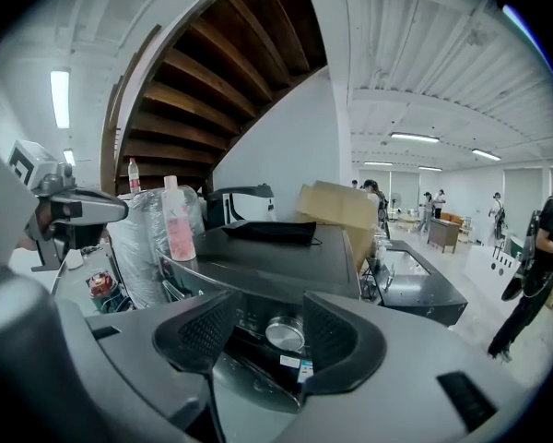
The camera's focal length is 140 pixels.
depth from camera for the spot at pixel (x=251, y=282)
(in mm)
The camera is 233 mm from the spot at pixel (x=251, y=282).

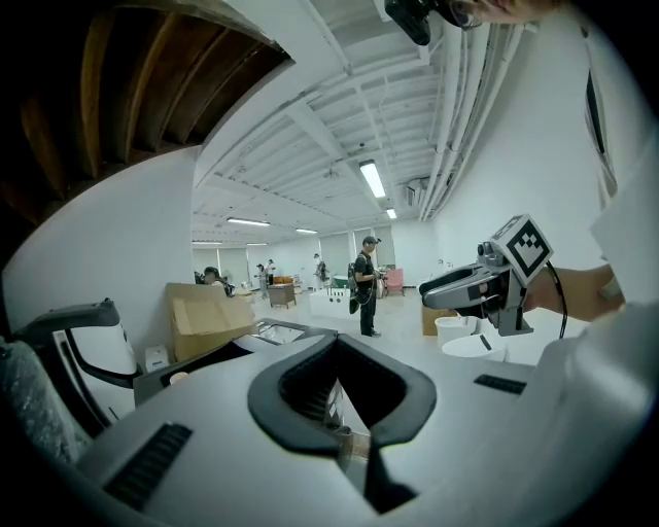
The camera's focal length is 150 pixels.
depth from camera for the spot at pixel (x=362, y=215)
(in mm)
The camera is 4810 mm from the spot at pixel (x=362, y=215).

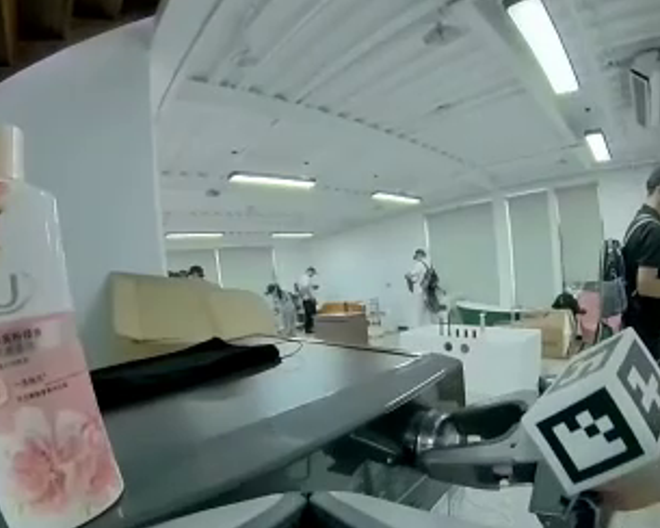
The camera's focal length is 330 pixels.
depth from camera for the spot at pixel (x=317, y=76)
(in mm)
The camera is 2545 mm from the spot at pixel (x=317, y=76).

